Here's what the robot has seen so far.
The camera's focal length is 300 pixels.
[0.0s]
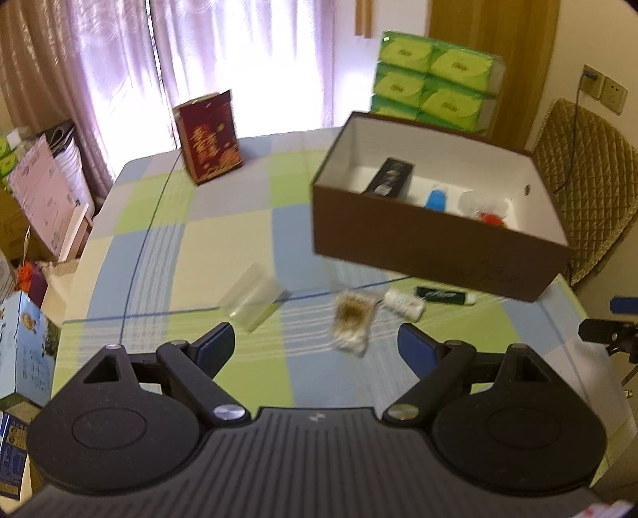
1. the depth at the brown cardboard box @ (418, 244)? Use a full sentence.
The brown cardboard box @ (418, 244) has a depth from the camera of 337 mm.
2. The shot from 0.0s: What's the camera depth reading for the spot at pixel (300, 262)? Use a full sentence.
Seen from the camera, the spot at pixel (300, 262) lies at a depth of 405 mm.
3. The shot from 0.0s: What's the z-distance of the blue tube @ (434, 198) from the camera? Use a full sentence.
The camera sees the blue tube @ (434, 198) at a depth of 457 mm.
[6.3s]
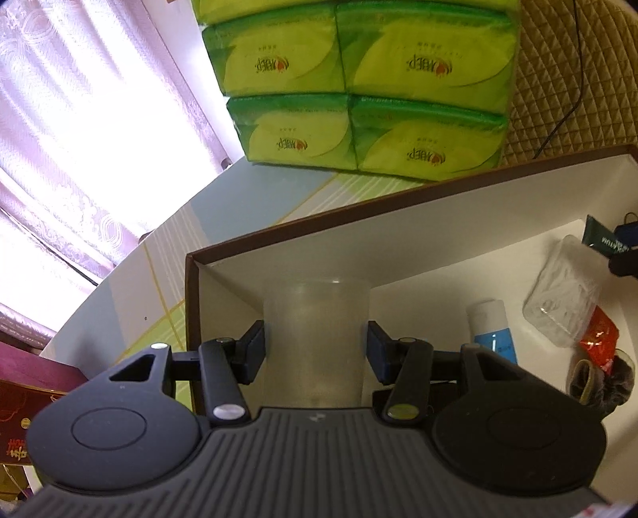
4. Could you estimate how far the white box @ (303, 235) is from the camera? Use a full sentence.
Seen from the camera, the white box @ (303, 235) lies at a depth of 150 mm.
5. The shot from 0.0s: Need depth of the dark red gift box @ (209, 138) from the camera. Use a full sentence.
The estimated depth of the dark red gift box @ (209, 138) from the camera is 467 mm.
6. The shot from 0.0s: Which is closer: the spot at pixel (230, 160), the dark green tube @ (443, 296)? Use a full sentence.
Measured from the camera, the closer of the spot at pixel (230, 160) and the dark green tube @ (443, 296) is the dark green tube @ (443, 296).
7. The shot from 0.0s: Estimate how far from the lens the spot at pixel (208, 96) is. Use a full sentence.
The distance from the camera to the spot at pixel (208, 96) comes out to 436 mm.
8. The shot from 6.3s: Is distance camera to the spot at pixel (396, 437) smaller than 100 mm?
yes
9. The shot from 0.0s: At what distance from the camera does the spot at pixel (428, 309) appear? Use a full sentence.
From where the picture was taken, the spot at pixel (428, 309) is about 352 mm away.
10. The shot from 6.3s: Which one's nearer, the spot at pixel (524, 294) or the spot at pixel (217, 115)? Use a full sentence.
Of the spot at pixel (524, 294) and the spot at pixel (217, 115), the lower depth value goes to the spot at pixel (524, 294).
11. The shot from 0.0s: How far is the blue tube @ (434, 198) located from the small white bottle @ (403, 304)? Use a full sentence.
The small white bottle @ (403, 304) lies at a distance from the blue tube @ (434, 198) of about 216 mm.
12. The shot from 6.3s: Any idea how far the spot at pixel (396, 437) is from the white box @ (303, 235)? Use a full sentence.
The distance of the spot at pixel (396, 437) from the white box @ (303, 235) is about 111 mm.
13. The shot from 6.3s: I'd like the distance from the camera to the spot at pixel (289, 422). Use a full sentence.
The spot at pixel (289, 422) appears at a camera distance of 58 mm.
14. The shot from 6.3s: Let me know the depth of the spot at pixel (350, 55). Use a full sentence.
In camera coordinates, the spot at pixel (350, 55) has a depth of 190 mm.
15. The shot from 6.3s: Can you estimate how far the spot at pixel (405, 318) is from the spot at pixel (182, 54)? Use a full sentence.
The vector from the spot at pixel (182, 54) to the spot at pixel (405, 318) has a length of 1033 mm.
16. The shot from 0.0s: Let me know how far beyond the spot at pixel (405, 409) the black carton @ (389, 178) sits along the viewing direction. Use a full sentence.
The additional distance from the camera to the black carton @ (389, 178), beyond the spot at pixel (405, 409), is 337 mm.
